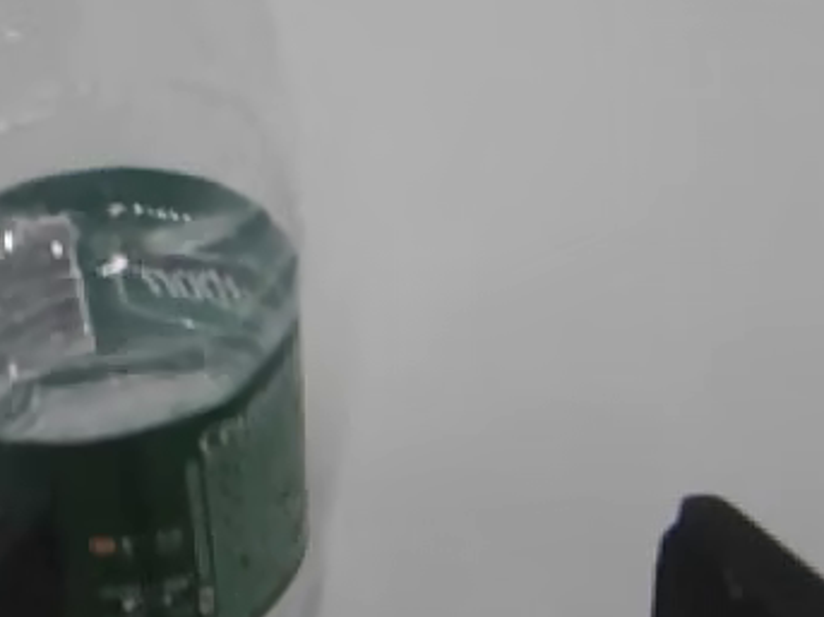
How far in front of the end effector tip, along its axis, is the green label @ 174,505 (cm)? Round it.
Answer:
Approx. 2cm.
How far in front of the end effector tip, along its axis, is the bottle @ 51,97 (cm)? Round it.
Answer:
Approx. 24cm.
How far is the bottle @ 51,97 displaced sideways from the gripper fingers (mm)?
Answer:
Left by 82mm.
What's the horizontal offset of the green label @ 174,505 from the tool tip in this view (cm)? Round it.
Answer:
Left by 2cm.
